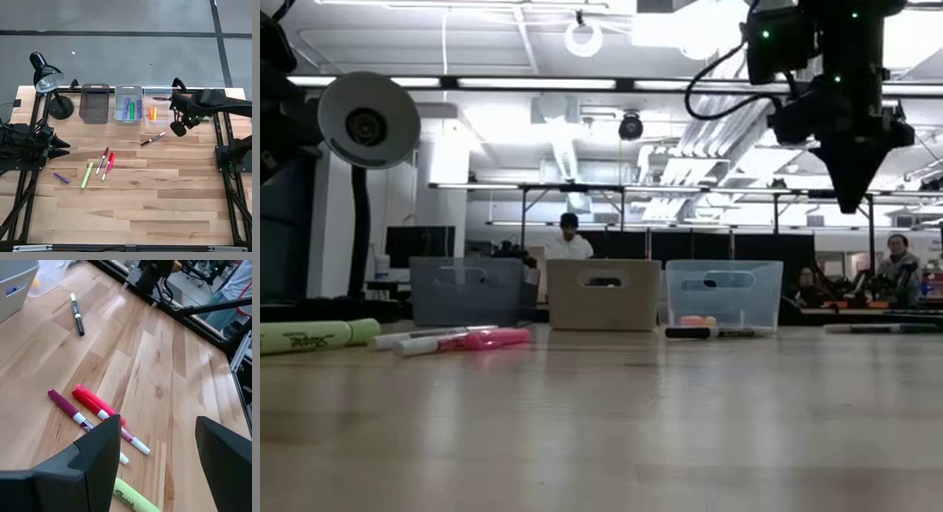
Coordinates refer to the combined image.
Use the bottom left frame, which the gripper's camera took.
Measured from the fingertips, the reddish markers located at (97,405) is 23.1 centimetres away.
